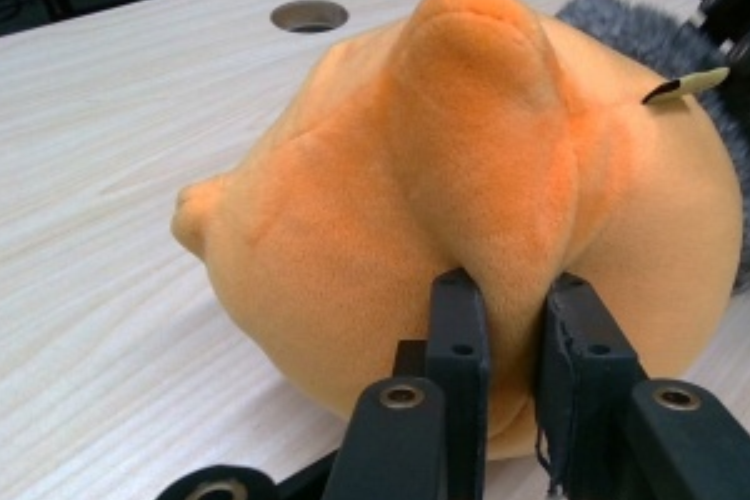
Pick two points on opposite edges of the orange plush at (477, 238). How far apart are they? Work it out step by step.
Real size ≈ 10.6 cm
Edges: (311, 396), (652, 72)
Size in the image = √((652 − 311)² + (396 − 72)²) = 470 px
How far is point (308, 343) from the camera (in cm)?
11.3
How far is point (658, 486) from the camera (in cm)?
6.2
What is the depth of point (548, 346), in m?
0.091
